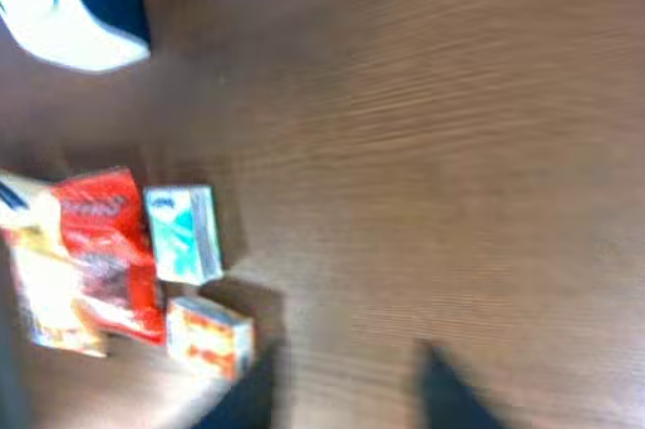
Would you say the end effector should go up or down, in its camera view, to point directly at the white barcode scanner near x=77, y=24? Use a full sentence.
To be aimed dead at the white barcode scanner near x=77, y=24, I should move in my camera view up.
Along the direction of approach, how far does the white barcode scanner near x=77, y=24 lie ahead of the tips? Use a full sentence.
Depth-wise, along the approach, the white barcode scanner near x=77, y=24 lies in front of the fingers by 232 mm.
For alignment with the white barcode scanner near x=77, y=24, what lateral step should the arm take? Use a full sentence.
The left/right gap between the gripper fingers and the white barcode scanner near x=77, y=24 measures 188 mm left.
